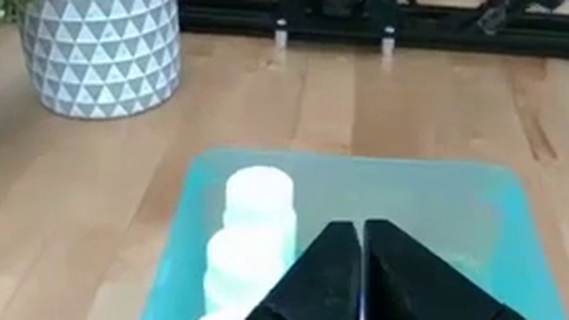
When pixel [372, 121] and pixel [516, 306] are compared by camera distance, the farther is pixel [372, 121].
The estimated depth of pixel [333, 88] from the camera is 61.9 cm.
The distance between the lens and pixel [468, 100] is 60.7 cm.
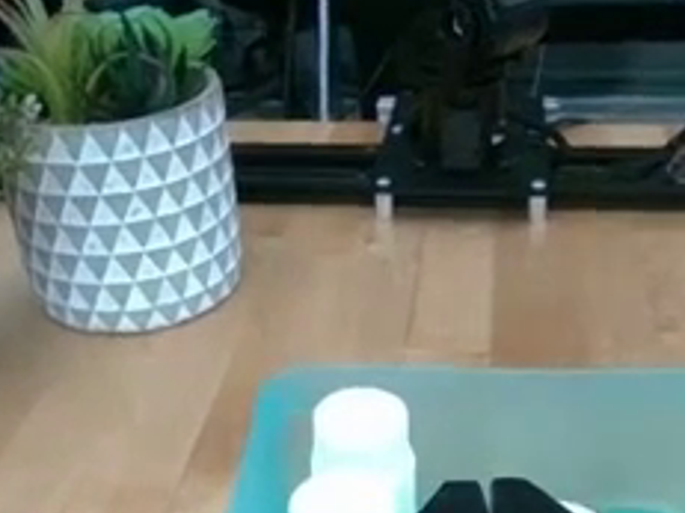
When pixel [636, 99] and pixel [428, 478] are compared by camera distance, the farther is pixel [636, 99].
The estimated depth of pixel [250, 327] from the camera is 56.7 cm.
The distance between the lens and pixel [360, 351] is 53.8 cm.
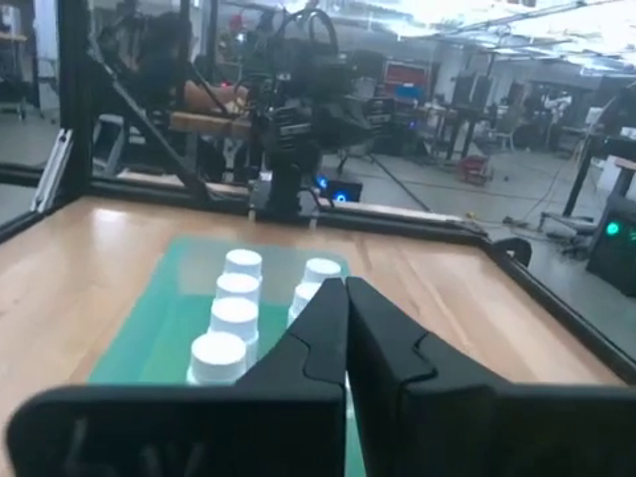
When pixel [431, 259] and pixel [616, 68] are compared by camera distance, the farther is pixel [616, 68].
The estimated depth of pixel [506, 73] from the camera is 481.2 cm.
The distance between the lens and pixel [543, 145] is 497.3 cm.
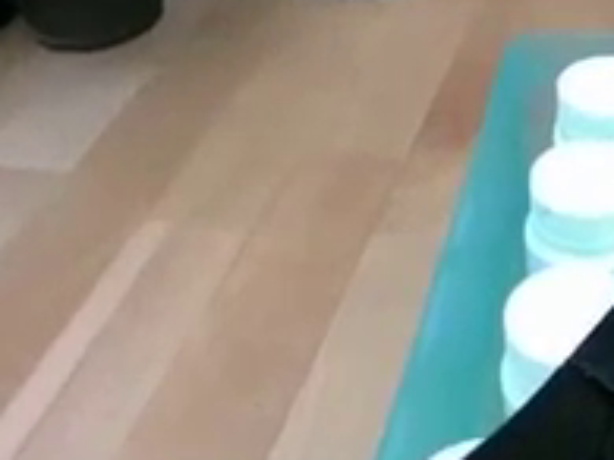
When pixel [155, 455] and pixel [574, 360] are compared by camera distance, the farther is pixel [155, 455].
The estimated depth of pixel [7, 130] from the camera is 51.2 cm.
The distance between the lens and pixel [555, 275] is 28.3 cm.
